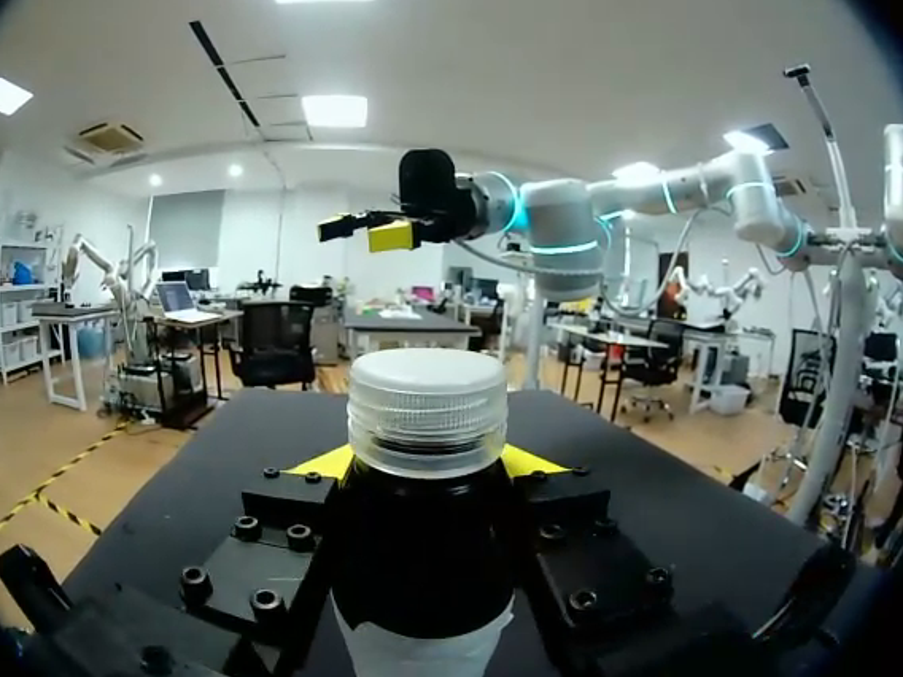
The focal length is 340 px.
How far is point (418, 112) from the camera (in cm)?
224.9
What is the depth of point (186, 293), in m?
1.69
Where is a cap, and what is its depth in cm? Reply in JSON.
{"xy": [426, 412], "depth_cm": 8.0}
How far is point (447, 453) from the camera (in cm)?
8.1
